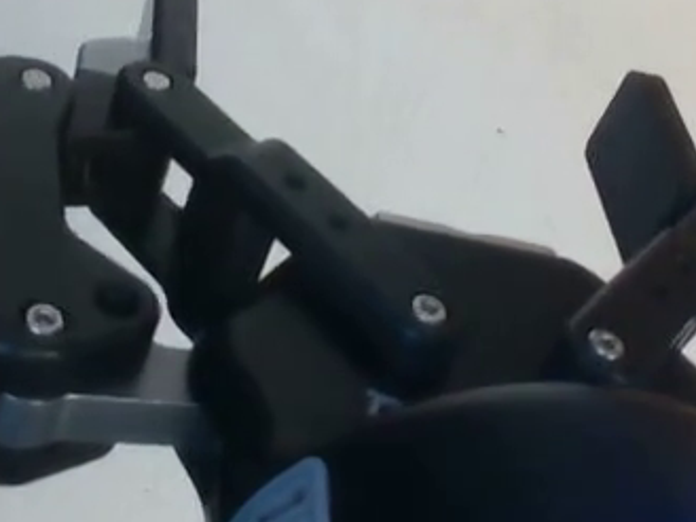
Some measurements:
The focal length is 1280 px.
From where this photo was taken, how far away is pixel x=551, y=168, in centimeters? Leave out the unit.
55.4
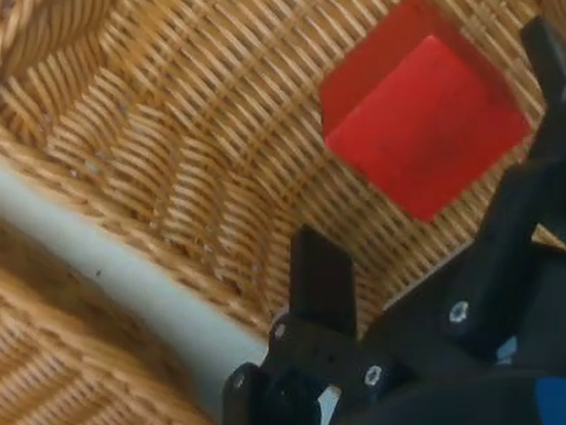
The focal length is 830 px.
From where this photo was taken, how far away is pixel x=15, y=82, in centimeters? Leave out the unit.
28.5
